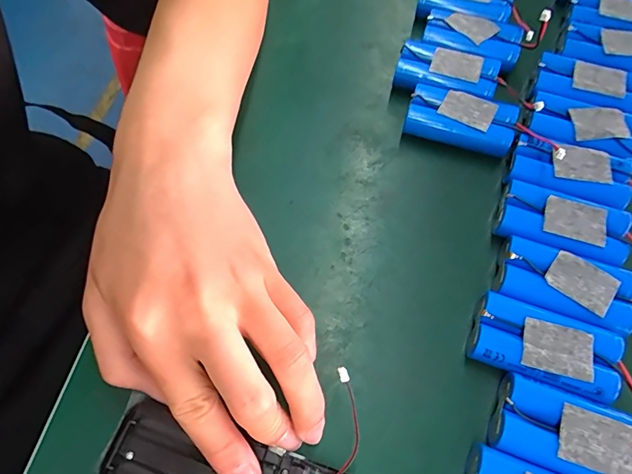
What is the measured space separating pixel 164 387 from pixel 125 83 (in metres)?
0.836

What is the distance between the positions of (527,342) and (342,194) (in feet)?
0.418

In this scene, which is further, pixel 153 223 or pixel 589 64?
pixel 589 64

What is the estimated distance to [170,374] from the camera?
0.535 ft

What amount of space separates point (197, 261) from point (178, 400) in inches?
2.24

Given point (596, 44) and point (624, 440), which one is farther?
point (596, 44)

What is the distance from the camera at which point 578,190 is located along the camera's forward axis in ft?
0.761

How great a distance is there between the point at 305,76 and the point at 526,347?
23.7 centimetres

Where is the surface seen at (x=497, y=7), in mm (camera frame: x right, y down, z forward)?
(131, -166, 310)

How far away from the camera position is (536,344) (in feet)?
0.633

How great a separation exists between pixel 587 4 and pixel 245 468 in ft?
1.224

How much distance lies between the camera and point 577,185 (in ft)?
0.767

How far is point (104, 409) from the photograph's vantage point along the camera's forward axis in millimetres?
202

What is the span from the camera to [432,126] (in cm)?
26.4

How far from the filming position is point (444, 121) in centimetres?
25.9

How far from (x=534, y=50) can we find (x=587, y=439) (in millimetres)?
232

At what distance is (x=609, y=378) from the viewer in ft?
0.620

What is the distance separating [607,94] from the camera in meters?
0.263

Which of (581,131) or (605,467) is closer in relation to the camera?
(605,467)

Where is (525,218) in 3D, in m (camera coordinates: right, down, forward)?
(0.113, -0.009, 0.226)

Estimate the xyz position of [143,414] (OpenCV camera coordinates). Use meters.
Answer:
(-0.080, 0.082, 0.187)

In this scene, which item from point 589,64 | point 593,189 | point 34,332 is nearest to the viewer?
point 593,189

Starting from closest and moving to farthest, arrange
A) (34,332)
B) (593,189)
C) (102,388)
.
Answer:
(102,388)
(593,189)
(34,332)
